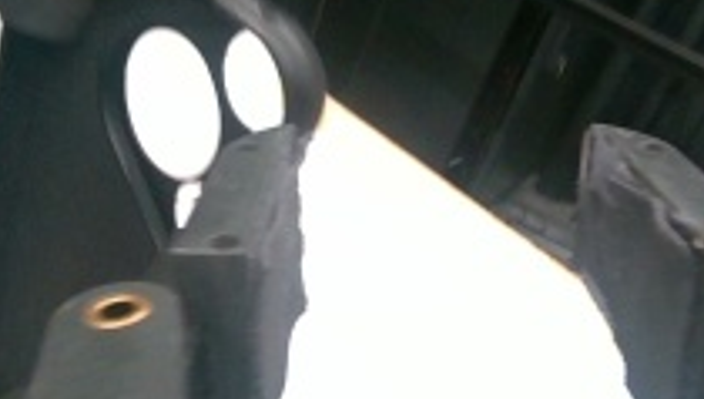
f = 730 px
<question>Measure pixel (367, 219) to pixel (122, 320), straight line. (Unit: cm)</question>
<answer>Estimated: 44.2 cm.</answer>
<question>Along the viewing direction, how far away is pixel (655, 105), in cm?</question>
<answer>Its depth is about 202.9 cm.</answer>
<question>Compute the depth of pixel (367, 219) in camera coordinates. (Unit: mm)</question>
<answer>Its depth is about 507 mm.</answer>
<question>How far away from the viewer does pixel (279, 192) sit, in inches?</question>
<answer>3.4 in, roughly.</answer>
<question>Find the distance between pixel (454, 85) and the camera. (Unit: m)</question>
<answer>It's about 1.652 m away.</answer>
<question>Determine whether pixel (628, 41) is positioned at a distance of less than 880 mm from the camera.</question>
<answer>No.</answer>
